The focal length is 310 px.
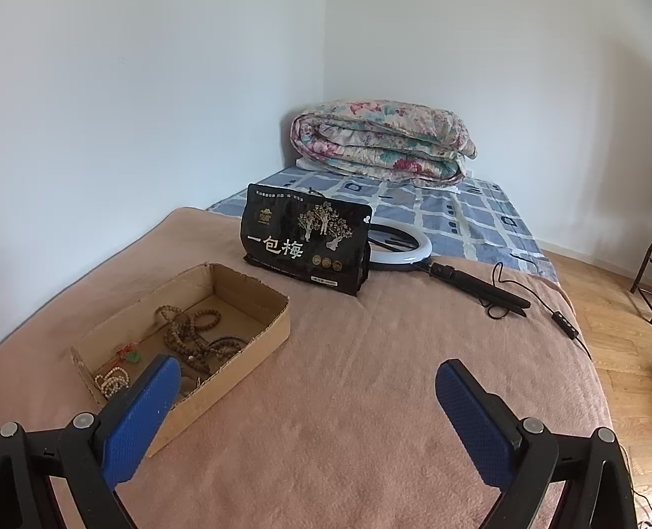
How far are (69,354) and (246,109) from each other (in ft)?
2.971

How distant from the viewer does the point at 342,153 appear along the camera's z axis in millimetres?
1188

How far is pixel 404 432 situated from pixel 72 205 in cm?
67.1

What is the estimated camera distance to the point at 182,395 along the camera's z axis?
309 mm

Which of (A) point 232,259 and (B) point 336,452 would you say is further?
(A) point 232,259

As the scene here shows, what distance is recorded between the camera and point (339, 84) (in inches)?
58.44

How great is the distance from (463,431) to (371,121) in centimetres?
117.3

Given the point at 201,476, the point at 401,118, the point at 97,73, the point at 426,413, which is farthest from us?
the point at 401,118

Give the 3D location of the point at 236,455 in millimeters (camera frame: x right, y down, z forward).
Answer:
(-88, 195, 262)

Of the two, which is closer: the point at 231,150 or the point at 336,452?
the point at 336,452

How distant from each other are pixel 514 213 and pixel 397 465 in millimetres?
1101

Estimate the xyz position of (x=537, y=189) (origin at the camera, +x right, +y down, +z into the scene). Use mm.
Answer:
(1194, -415, 1399)

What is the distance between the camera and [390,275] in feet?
1.902

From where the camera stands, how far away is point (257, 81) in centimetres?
94.0

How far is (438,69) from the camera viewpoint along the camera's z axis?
1291 millimetres

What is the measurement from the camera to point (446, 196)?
110.1 cm

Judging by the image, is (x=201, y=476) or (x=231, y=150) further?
(x=231, y=150)

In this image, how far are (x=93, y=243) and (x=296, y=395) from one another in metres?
0.530

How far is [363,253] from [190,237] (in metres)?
0.401

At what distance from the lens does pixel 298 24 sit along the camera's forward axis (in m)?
1.076

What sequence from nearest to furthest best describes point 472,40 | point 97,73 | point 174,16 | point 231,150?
point 97,73 < point 174,16 < point 231,150 < point 472,40

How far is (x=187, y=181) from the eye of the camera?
77.1 centimetres

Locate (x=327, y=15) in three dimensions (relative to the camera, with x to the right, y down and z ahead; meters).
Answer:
(0.034, -1.362, 1.288)
